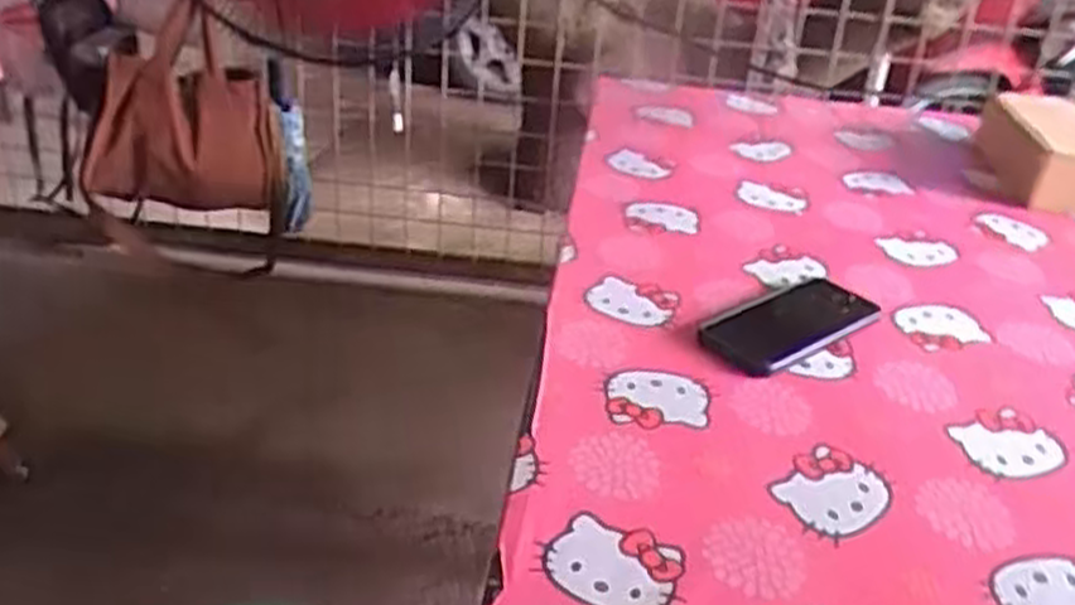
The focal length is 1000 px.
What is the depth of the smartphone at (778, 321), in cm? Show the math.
Edge pixels: (714, 356), (860, 295)
Real size across the view: about 13.3 cm
Apparent size = sqrt((860 - 714)^2 + (356 - 295)^2) = 158 px
Distance from the camera = focal length * real size / apparent size = 1000 * 13.3 / 158 = 84.2 cm
